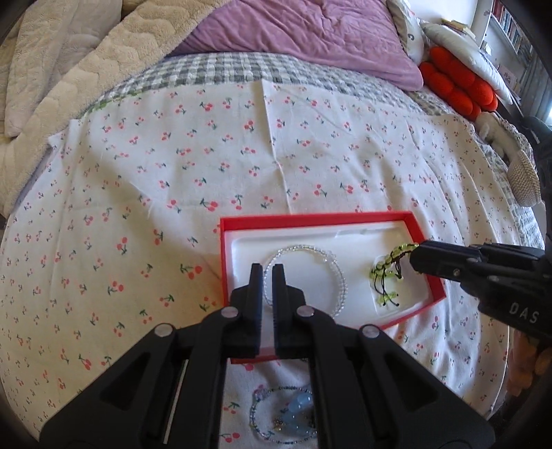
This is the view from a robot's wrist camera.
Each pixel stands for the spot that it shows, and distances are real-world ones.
Please give distance of the spot at pixel <380, 62> from the spot at pixel <445, 246>.
approx. 60.2 centimetres

I want to know how far the spot at pixel <168, 211> is from the camera.
approx. 18.0 centimetres

Camera-wise, the spot at pixel <380, 62> or the spot at pixel <263, 229>, which is closer?
the spot at pixel <263, 229>

What is the distance between the camera and the spot at pixel <317, 351>?
approx. 5.6 centimetres

how far between the spot at pixel <287, 208> and the spot at pixel <263, 229>
approx. 7.1 centimetres

What distance separates the spot at pixel <445, 246> from the camera?
approx. 11.0 centimetres

Camera distance of the spot at pixel <359, 199>?
approx. 23.3 centimetres

Could you estimate how far the spot at pixel <287, 208> is from the camera?
approx. 21.7 centimetres

